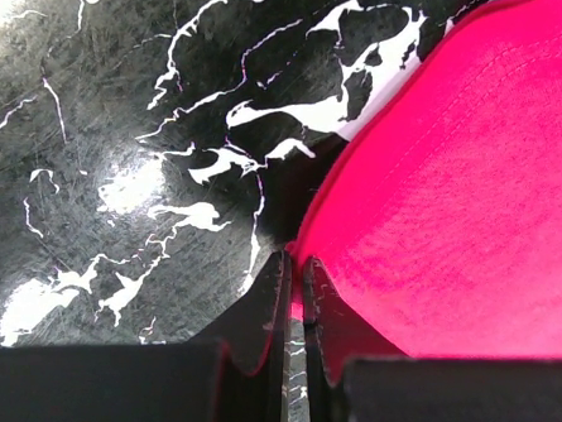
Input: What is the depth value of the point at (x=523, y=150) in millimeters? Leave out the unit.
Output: 151
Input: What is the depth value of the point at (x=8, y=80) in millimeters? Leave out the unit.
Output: 123
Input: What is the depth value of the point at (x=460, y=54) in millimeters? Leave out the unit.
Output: 130
